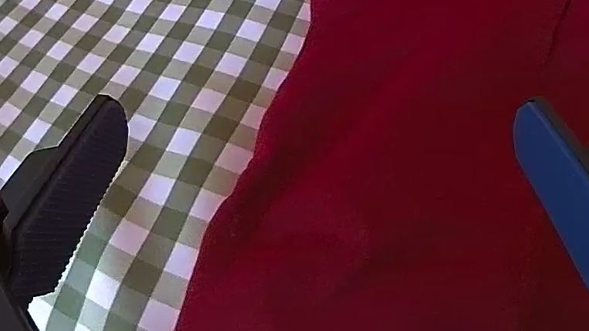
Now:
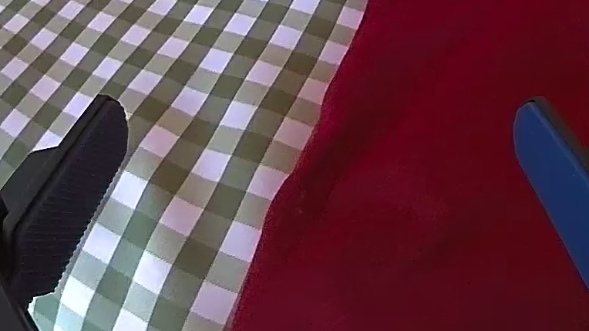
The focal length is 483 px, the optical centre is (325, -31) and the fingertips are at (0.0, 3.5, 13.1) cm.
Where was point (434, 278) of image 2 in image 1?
[362, 299]
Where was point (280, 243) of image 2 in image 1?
[216, 263]
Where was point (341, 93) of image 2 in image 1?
[279, 118]
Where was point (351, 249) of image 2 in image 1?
[282, 270]
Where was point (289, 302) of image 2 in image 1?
[223, 319]
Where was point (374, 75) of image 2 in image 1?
[313, 100]
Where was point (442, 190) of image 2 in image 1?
[373, 214]
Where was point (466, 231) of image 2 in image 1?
[395, 253]
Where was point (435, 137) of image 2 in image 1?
[368, 162]
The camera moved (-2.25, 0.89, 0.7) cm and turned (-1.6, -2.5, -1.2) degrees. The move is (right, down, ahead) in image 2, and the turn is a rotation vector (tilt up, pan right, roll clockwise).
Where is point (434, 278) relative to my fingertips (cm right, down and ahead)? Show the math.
Same point in image 1: (362, 299)
Lens distortion: too large to triangulate
Estimated depth ≈ 15.0 cm
Right of the camera ≈ 4.1 cm
Down from the camera ≈ 11.5 cm
From the fingertips = (right, down, depth) - fingertips = (4.1, 11.5, 15.0) - (0.0, 3.5, 13.1) = (4.1, 8.0, 1.9) cm
Between the fingers? no
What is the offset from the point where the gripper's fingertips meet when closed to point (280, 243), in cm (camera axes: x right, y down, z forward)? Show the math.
Same point in image 1: (216, 263)
Lens distortion: too large to triangulate
Estimated depth ≈ 17.1 cm
Right of the camera ≈ -1.8 cm
Down from the camera ≈ 11.0 cm
From the fingertips = (right, down, depth) - fingertips = (-1.8, 11.0, 17.1) - (0.0, 3.5, 13.1) = (-1.8, 7.5, 4.0) cm
Between the fingers? no
